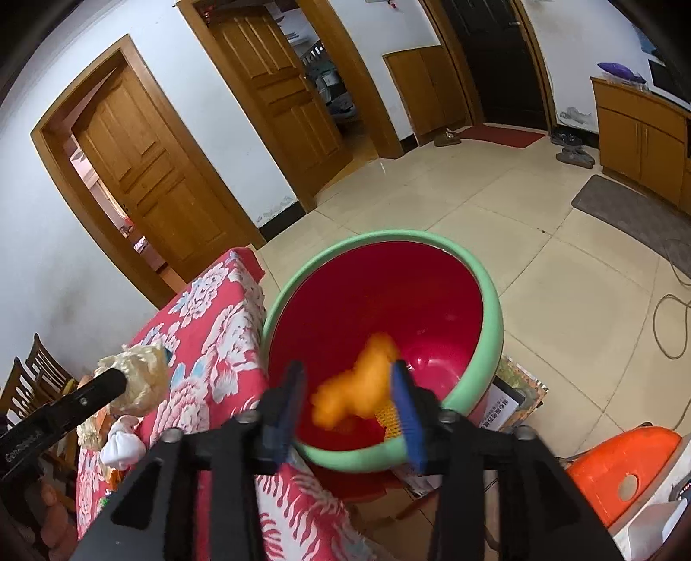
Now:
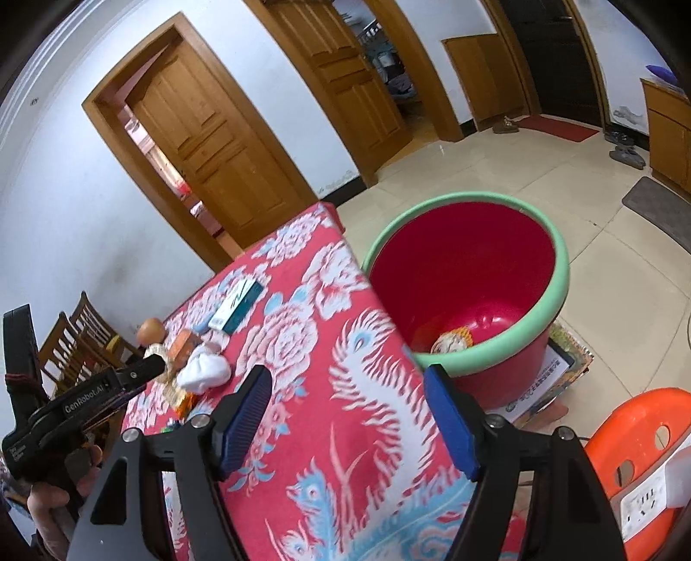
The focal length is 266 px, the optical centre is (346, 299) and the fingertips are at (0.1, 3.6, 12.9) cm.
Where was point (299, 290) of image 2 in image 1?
[199, 362]
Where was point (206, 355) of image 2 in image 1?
[121, 433]
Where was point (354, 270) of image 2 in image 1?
[246, 343]
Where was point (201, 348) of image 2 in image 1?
[117, 425]
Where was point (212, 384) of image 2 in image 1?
[129, 463]
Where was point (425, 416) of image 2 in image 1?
[303, 532]
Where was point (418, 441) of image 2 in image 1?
[298, 556]
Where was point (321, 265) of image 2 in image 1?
[219, 332]
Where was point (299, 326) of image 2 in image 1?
[195, 407]
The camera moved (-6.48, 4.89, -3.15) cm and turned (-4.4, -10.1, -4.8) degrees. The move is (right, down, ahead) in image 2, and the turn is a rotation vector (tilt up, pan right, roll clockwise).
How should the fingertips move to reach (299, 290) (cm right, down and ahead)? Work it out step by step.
Same point in image 1: (199, 362)
Lens distortion: too large to triangulate
Depth ≈ 32.0 cm
Right of the camera = (x - centre x) · depth / focal length = (299 - 346) · 32.0 / 266 = -5.7 cm
Down from the camera = (y - centre y) · depth / focal length = (290 - 299) · 32.0 / 266 = -1.1 cm
From the fingertips = (right, down, depth) - fingertips = (-5.7, -1.1, 32.0) - (0.1, 3.6, 12.9) = (-5.8, -4.7, 19.1) cm
Between the fingers? no
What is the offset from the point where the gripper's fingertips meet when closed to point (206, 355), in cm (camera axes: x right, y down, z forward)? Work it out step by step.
Same point in image 1: (121, 433)
Lens distortion: too large to triangulate
Depth ≈ 26.6 cm
Right of the camera ≈ -15.8 cm
Down from the camera ≈ 6.3 cm
From the fingertips = (right, down, depth) - fingertips = (-15.8, 6.3, 26.6) - (0.1, 3.6, 12.9) = (-15.9, 2.7, 13.7) cm
Between the fingers? no
